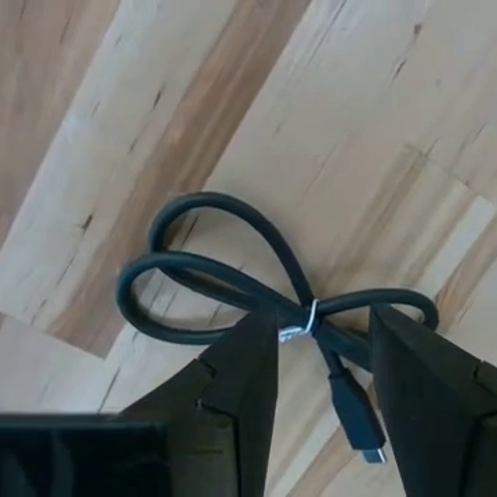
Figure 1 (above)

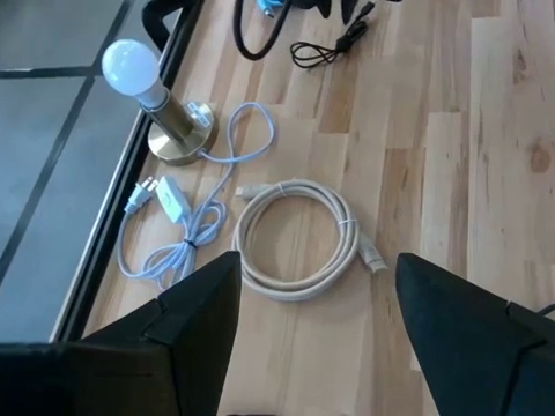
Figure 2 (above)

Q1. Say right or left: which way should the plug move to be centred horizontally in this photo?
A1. right

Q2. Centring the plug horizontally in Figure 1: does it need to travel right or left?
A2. left

